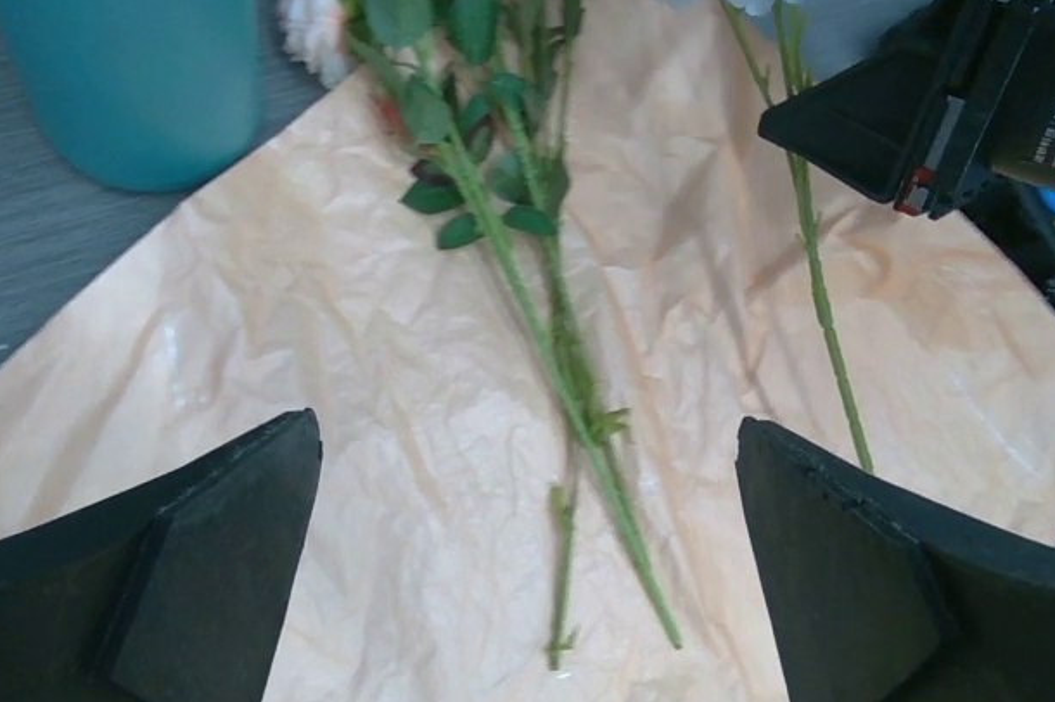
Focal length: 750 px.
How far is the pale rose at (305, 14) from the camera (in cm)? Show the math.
Actual size ≈ 3.3 cm
Opposite edges: (279, 14), (345, 14)
Size in pixels = 345 - 279 = 66 px
Distance from the camera = focal length × actual size / size in pixels = 750 × 3.3 / 66 = 37.5 cm
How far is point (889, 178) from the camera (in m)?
0.316
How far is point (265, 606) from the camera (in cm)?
12.0
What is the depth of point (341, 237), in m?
0.378
